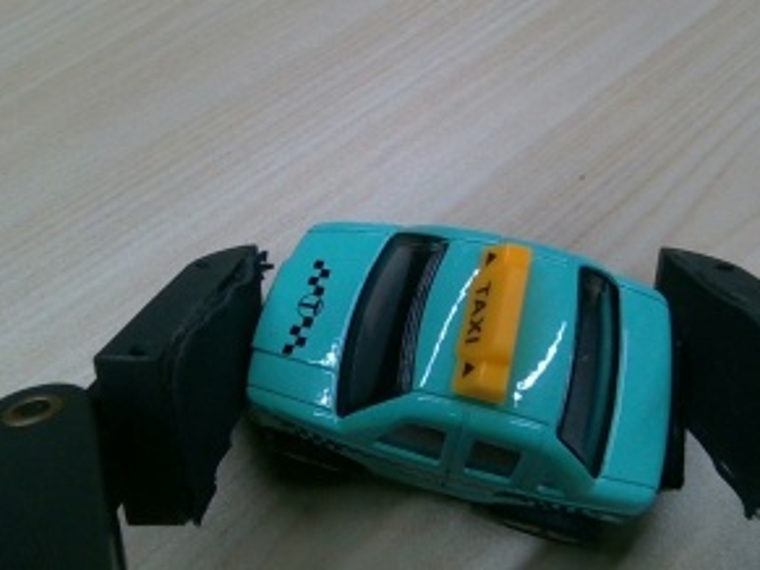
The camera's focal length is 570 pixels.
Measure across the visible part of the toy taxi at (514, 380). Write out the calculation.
Real span ≈ 5.7 cm
Edge pixels: (265, 306), (668, 427)
Apparent span = √((668 − 265)² + (427 − 306)²) = 421 px
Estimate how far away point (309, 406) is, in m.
0.075
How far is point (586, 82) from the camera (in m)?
0.142
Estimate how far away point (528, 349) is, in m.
0.072
